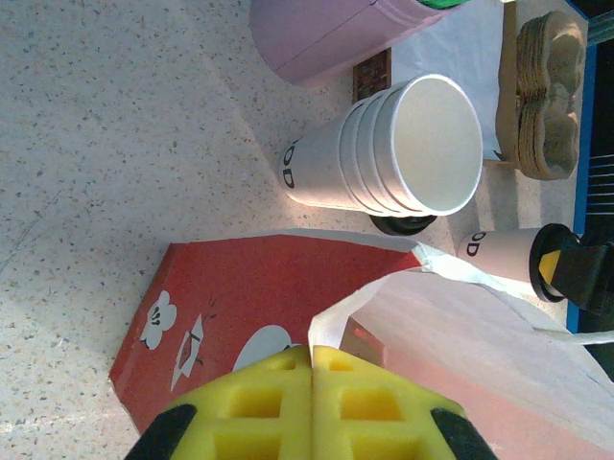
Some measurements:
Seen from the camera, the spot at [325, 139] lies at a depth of 27.1 cm.
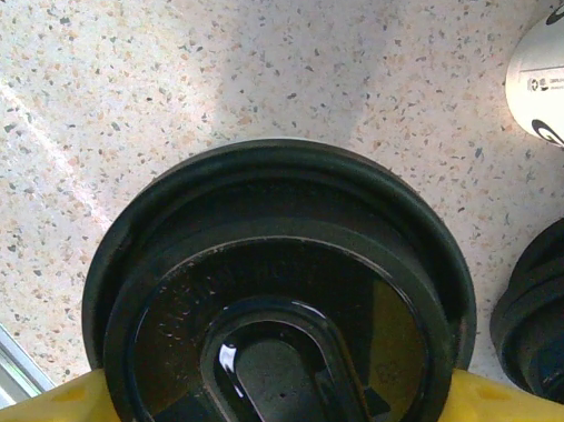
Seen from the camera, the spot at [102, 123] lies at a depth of 20.0 cm.
